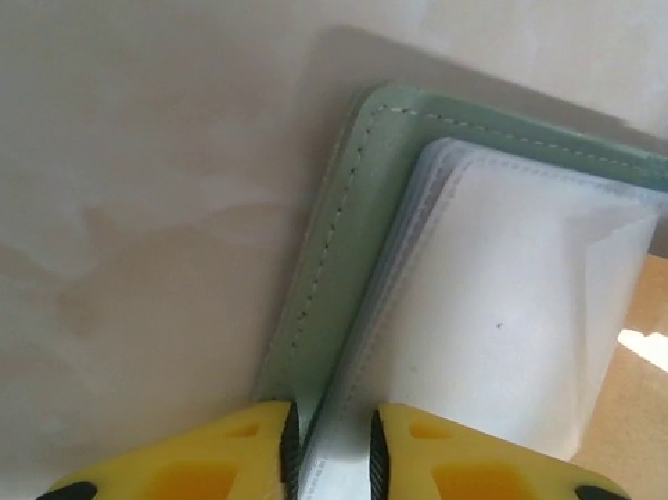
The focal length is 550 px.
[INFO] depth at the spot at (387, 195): 8.3 cm
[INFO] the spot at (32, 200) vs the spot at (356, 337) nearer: The spot at (32, 200)
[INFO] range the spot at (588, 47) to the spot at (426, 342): 5.5 cm
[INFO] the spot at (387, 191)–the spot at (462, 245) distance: 1.5 cm
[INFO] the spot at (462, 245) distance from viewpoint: 8.6 cm
